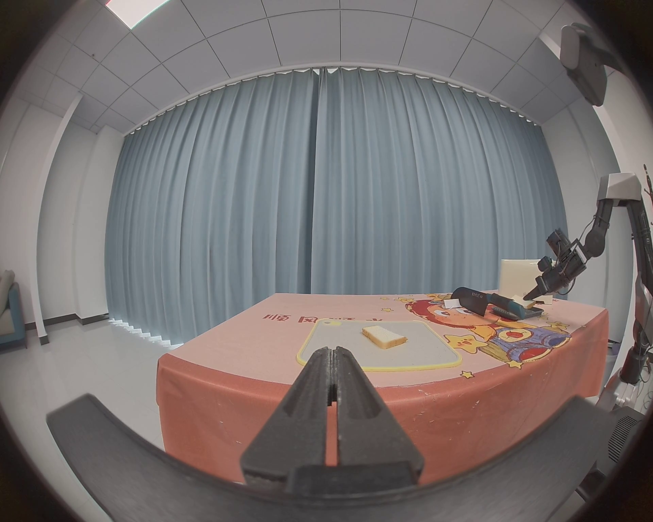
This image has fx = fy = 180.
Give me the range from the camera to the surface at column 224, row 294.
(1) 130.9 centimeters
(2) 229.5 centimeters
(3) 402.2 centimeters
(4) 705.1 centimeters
1
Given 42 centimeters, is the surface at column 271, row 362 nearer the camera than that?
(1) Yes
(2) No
1
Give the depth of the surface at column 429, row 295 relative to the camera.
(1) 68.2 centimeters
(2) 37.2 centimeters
1
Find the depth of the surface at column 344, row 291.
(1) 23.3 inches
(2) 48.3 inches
2
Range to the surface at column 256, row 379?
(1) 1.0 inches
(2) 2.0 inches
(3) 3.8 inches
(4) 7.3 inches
4
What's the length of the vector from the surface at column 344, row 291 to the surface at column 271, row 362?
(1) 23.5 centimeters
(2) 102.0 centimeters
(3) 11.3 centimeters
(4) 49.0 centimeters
2
